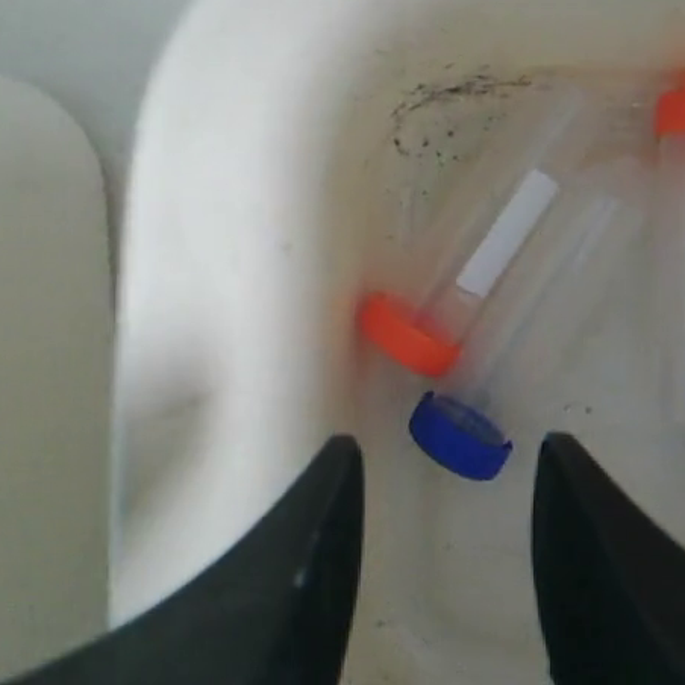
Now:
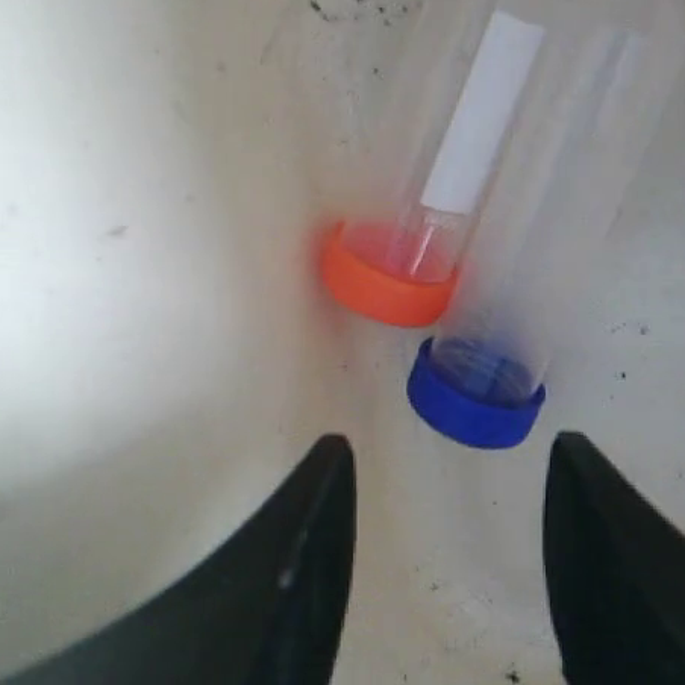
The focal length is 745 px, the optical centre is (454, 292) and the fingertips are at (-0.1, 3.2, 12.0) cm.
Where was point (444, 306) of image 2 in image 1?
[451, 364]
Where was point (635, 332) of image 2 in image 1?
[582, 411]
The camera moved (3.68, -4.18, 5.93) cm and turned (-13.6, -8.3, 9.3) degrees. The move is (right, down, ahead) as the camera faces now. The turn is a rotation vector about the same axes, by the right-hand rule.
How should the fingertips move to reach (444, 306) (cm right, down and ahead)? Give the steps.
Same point in image 1: (451, 364)
Lens distortion: small
Without the rotation = (451, 364) rotated by (13.6, 8.3, -9.3) degrees = (557, 177)
Disparity in y = 177 − 306 = -129 px
Pixels from centre = 177 − 292 = -115 px
Depth = (focal length × move down − pixels from centre × move ahead) / disparity = (745 × (-4.18) − (-115) × 5.93) / (-129) = (-3114.1 − (-681.95)) / (-129) = -2432.15 / (-129) = 18.9 cm
Right of the camera = (x − centre x) × depth / focal length = (444 − 454) × 18.9 / 745 = -0.3 cm
Down from the camera = (y − centre y) × depth / focal length = (306 − 292) × 18.9 / 745 = 0.4 cm
Offset = (right, down, depth) − fingertips = (-0.3, 0.4, 18.9) − (-0.1, 3.2, 12.0) = (-0.2, -2.8, 6.9) cm
If I closed now, would that point be between the fingertips? no
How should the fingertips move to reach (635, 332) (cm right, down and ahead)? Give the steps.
Same point in image 1: (582, 411)
Lens distortion: small
Without the rotation = (582, 411) rotated by (13.6, 8.3, -9.3) degrees = (699, 203)
Disparity in y = 203 − 332 = -129 px
Pixels from centre = 203 − 292 = -89 px
Depth = (focal length × move down − pixels from centre × move ahead) / disparity = (745 × (-4.18) − (-89) × 5.93) / (-129) = (-3114.1 − (-527.77)) / (-129) = -2586.33 / (-129) = 20.0 cm
Right of the camera = (x − centre x) × depth / focal length = (635 − 454) × 20.0 / 745 = 4.9 cm
Down from the camera = (y − centre y) × depth / focal length = (332 − 292) × 20.0 / 745 = 1.1 cm
Offset = (right, down, depth) − fingertips = (4.9, 1.1, 20.0) − (-0.1, 3.2, 12.0) = (5.0, -2.1, 8.0) cm
If I closed now, would that point be between the fingertips? no
